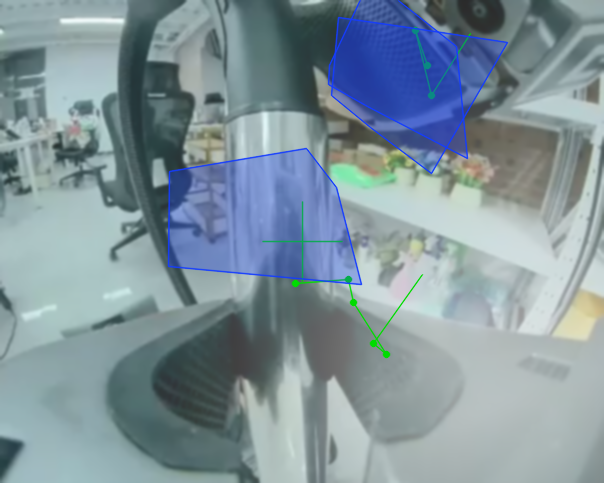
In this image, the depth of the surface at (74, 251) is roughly forty-eight inches.
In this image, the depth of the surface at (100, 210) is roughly seventy-one inches.
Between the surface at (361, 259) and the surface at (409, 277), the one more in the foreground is the surface at (409, 277).
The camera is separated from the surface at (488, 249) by twenty-five inches.
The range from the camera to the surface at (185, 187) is fifty inches.
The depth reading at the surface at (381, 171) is forty-one inches.
